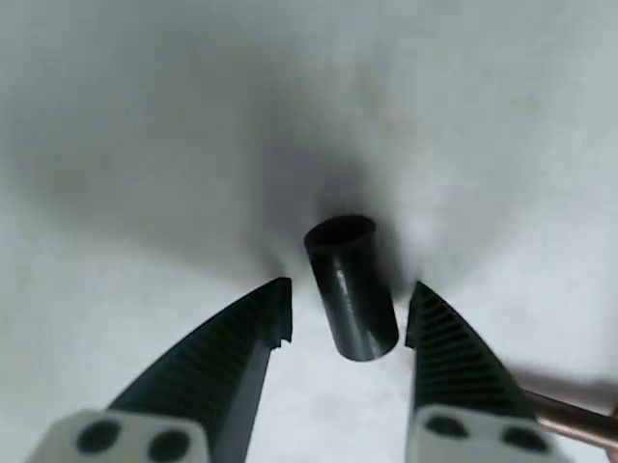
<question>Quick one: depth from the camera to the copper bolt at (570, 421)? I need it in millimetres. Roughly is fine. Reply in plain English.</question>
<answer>130 millimetres from the camera.</answer>
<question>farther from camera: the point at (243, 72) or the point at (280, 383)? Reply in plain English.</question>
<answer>The more distant is the point at (280, 383).</answer>
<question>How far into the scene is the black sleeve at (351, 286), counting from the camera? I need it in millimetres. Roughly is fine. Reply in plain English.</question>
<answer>108 millimetres.</answer>
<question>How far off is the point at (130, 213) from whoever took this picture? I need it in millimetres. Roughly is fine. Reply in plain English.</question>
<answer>The depth is 117 millimetres.</answer>
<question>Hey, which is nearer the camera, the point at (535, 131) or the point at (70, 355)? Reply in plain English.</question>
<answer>The point at (535, 131), it seems.</answer>
